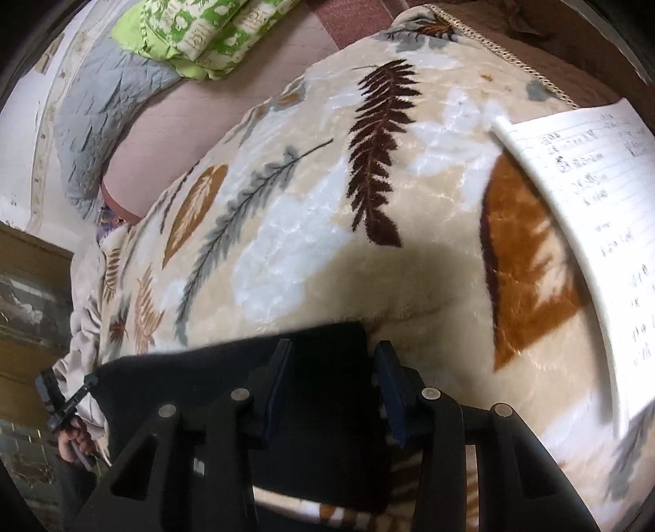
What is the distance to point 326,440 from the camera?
0.380 ft

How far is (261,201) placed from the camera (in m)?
0.208

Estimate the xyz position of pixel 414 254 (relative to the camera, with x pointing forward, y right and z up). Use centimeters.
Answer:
(12.9, 4.3, 1.5)

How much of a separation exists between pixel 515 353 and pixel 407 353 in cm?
5.5

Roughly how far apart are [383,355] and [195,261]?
0.765 ft

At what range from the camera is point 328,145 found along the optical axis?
185 millimetres

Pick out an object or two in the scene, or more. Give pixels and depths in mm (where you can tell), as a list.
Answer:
- white notebook (581, 228)
- pants (229, 368): 164 mm

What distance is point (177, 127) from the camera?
328mm

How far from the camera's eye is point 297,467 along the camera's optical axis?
0.380ft

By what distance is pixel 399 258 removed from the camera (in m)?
0.133

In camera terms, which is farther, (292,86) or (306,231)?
(292,86)

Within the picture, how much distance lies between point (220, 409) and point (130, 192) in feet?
2.093

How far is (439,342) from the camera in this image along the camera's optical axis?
113 mm

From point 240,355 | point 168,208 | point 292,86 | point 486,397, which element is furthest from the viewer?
point 168,208

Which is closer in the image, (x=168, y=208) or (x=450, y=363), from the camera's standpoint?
(x=450, y=363)

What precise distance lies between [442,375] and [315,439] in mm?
76

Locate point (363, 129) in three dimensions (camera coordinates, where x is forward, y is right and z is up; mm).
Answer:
(171, 23, 119)

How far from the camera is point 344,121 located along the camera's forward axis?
0.607 ft
